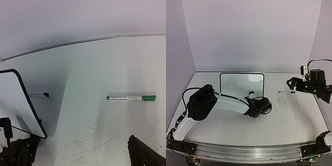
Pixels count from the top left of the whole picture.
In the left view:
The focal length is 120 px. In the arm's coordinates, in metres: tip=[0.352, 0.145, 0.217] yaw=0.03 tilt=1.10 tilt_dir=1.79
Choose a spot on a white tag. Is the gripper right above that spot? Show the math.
White tag: pixel (1, 131)
Where the gripper would land: (109, 153)
Gap right in the image ≈ -0.233 m
Gap up in the image ≈ 0.040 m
Image right, in the arm's axes = (cos(yaw), sin(yaw)) = (cos(0.03), sin(0.03)) = (1.000, 0.030)
Image up, in the arm's axes = (-sin(yaw), cos(yaw)) = (-0.030, 1.000)
Move = gap right · image right + gap up · image up = -0.233 · (1.000, 0.030) + 0.040 · (-0.030, 1.000) = (-0.234, 0.033) m
New position = tip + move = (0.352, 0.145) + (-0.234, 0.033) = (0.118, 0.178) m
Length of the move = √((-0.234)² + 0.033²) = 0.236 m
Lined up (within 0.02 m)? 0.236 ≥ 0.02, so no
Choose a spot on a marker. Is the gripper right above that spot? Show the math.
Marker: pixel (131, 97)
Where the gripper would land: (109, 153)
Gap right in the image ≈ 0.078 m
Gap up in the image ≈ 0.139 m
Image right, in the arm's axes = (cos(yaw), sin(yaw)) = (cos(0.03), sin(0.03)) = (1.000, 0.030)
Image up, in the arm's axes = (-sin(yaw), cos(yaw)) = (-0.030, 1.000)
Move = gap right · image right + gap up · image up = 0.078 · (1.000, 0.030) + 0.139 · (-0.030, 1.000) = (0.074, 0.141) m
New position = tip + move = (0.352, 0.145) + (0.074, 0.141) = (0.426, 0.286) m
Length of the move = √(0.074² + 0.141²) = 0.159 m
Lined up (within 0.02 m)? 0.159 ≥ 0.02, so no
